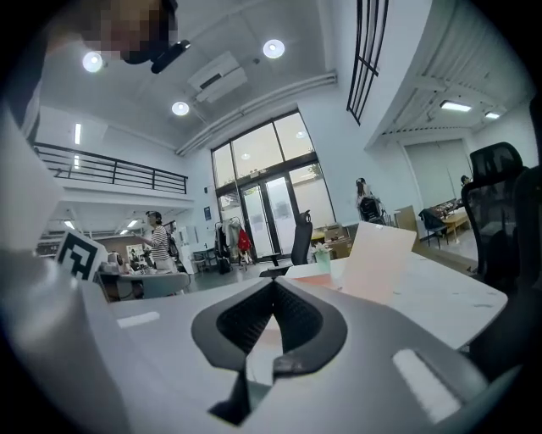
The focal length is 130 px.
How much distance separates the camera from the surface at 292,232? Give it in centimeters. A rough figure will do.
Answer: 336 cm
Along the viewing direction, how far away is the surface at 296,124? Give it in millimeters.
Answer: 3276 mm
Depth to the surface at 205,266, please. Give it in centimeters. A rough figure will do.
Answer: 361 cm
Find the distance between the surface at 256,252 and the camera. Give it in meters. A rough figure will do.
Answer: 3.66 m
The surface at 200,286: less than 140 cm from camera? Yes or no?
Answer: No
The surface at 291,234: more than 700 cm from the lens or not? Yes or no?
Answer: No
